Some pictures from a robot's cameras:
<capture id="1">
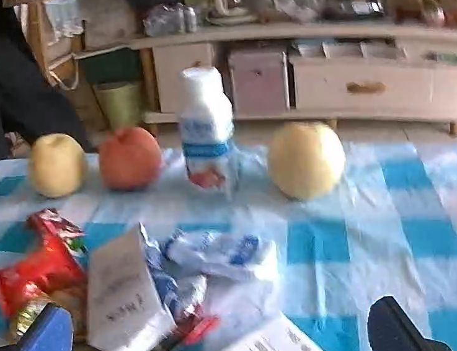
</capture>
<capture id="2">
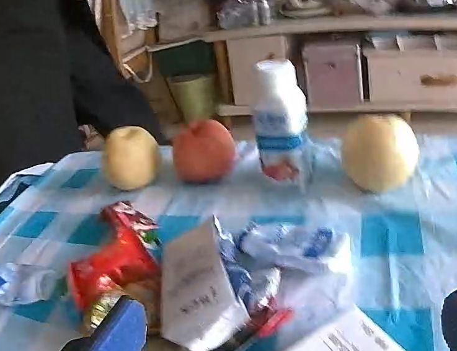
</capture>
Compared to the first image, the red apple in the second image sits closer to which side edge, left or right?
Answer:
right
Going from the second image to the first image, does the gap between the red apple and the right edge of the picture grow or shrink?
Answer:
grow
